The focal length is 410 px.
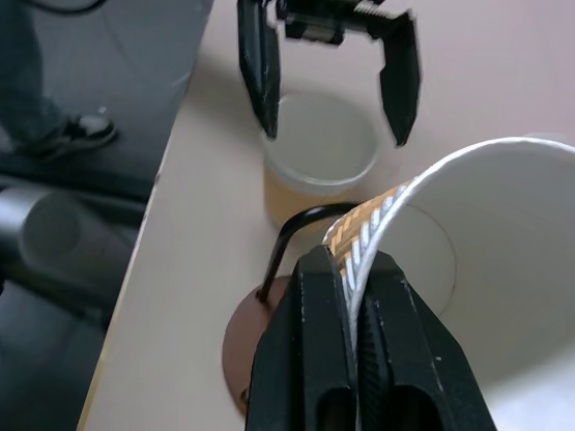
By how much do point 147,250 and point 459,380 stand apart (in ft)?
0.84

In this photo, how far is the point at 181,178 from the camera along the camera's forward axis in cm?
31.5

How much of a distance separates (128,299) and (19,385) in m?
0.80

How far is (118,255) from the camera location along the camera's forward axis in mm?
442

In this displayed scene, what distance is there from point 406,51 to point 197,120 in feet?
0.61

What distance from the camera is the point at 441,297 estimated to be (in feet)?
0.47

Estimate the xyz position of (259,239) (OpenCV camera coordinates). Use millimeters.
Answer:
(-20, 18, 302)

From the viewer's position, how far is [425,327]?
0.07 metres

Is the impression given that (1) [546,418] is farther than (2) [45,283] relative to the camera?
No

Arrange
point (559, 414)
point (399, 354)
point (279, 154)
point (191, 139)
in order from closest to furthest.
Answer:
point (399, 354), point (559, 414), point (279, 154), point (191, 139)

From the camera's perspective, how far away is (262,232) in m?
0.30

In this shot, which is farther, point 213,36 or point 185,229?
point 213,36

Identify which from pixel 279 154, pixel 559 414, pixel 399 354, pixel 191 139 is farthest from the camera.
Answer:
pixel 191 139

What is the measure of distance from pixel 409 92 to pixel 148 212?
19.5cm

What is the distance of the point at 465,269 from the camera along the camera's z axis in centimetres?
14.1

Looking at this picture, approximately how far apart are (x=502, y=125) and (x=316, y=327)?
41.1 centimetres

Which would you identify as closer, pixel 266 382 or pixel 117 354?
pixel 266 382

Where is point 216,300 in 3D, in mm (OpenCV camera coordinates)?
(-48, 58, 276)

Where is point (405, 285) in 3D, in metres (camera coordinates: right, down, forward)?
(0.021, 0.012, 0.071)

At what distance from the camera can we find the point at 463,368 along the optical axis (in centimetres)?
6.1

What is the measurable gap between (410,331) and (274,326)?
0.02 meters

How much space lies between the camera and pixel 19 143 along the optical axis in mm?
967

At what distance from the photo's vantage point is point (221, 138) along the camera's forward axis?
34.0 cm
